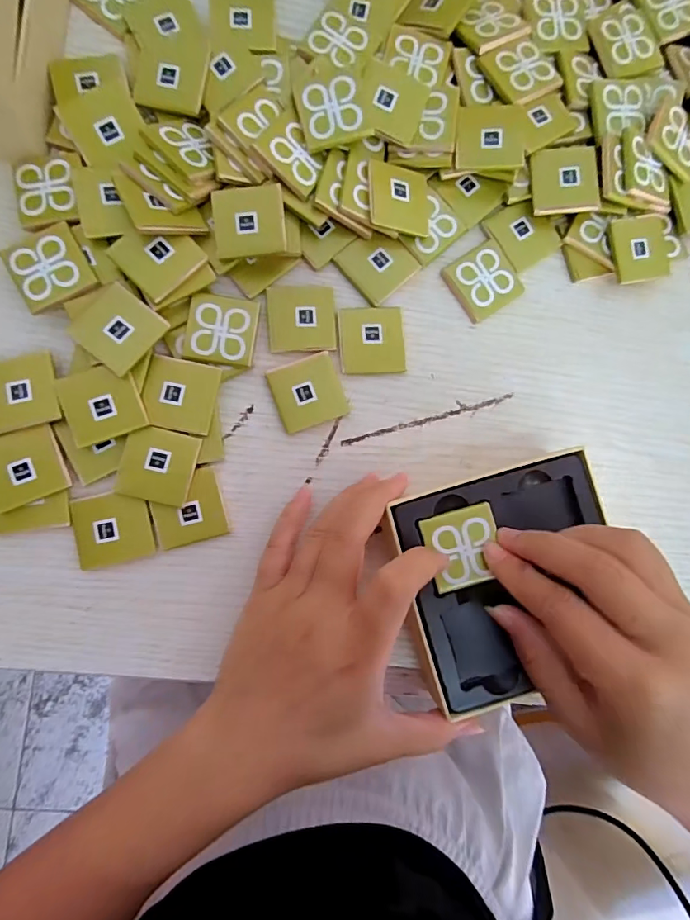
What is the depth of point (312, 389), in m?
0.25
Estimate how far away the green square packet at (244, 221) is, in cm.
24.0
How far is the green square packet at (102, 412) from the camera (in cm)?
23.1
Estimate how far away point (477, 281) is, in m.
0.26
